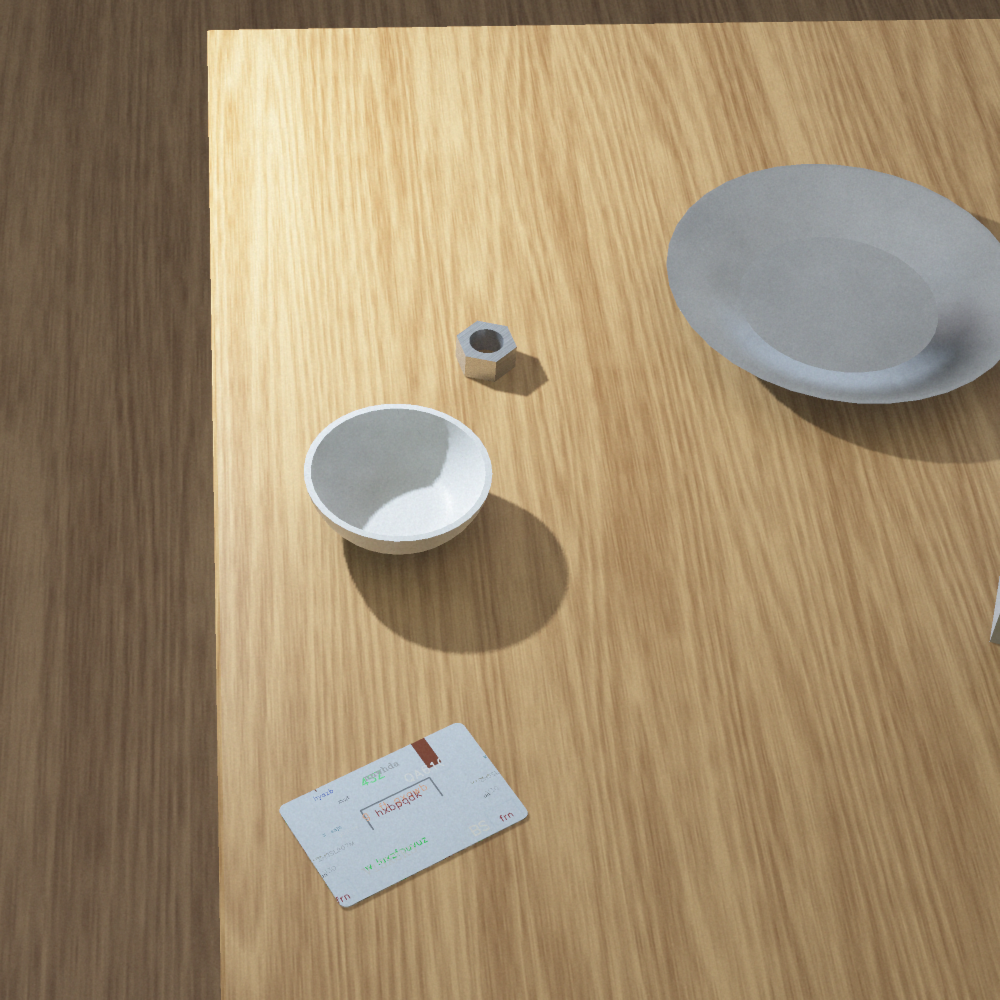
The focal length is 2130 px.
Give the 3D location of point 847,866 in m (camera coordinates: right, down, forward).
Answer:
(0.138, 0.146, 0.844)

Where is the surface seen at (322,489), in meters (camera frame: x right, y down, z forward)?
(-0.079, -0.005, 0.944)

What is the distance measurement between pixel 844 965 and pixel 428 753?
0.19m

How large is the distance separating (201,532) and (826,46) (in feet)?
2.57

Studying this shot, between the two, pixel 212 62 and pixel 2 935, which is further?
pixel 2 935

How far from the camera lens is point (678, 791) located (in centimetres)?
86.4

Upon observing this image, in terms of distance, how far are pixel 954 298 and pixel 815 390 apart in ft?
0.38

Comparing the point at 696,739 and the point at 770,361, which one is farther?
the point at 770,361

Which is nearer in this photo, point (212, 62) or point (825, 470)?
point (825, 470)

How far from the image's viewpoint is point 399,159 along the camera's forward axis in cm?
112.8

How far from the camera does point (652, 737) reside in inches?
34.72

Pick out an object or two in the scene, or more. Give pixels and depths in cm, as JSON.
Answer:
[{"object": "card", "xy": [402, 814], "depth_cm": 84.9}, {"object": "plate", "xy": [840, 283], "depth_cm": 107.3}]

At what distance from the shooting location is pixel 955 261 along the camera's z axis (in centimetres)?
107.8

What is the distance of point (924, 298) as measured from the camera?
1069mm

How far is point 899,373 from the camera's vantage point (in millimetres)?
1026

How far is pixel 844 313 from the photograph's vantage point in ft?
3.47

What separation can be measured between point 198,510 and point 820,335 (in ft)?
2.88

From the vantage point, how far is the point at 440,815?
2.787 feet
